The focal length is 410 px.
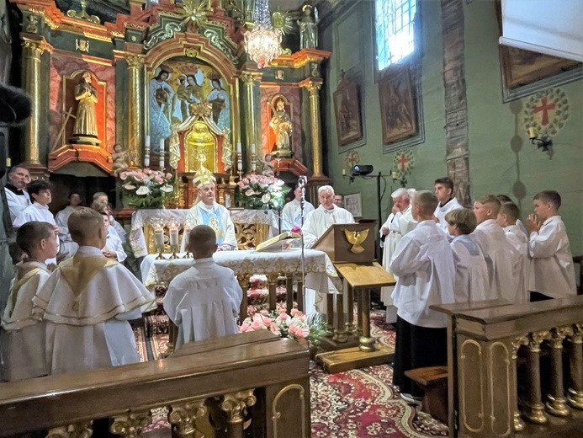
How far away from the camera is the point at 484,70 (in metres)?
6.22

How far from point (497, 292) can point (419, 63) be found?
5.11m

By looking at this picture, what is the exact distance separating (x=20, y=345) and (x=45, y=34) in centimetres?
805

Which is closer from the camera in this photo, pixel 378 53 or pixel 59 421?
pixel 59 421

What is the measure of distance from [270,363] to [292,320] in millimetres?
2082

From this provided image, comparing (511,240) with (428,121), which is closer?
(511,240)

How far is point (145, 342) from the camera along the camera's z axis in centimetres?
527

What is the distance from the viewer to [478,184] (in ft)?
20.8

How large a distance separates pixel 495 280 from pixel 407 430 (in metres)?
1.85

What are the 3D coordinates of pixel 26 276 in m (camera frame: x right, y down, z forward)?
(-1.47, 0.32, 2.25)

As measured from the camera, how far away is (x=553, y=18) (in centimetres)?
407

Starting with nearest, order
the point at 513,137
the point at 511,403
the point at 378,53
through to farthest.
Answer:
the point at 511,403, the point at 513,137, the point at 378,53

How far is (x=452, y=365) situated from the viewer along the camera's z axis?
8.20 feet

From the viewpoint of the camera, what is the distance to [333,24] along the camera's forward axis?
10500 millimetres

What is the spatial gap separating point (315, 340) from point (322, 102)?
816 cm

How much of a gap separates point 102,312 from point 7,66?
7.64 metres

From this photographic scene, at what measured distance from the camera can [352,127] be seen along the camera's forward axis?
31.5 feet

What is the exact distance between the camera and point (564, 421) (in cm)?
252

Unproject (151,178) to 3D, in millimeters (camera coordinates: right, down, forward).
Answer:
(-2511, -734, 7312)

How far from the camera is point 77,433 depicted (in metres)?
1.37

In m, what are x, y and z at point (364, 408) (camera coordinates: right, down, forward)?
(0.58, 1.51, 3.24)

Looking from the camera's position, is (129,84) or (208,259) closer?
(208,259)

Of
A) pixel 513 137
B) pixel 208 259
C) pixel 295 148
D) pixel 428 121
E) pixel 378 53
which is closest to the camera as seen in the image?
pixel 208 259
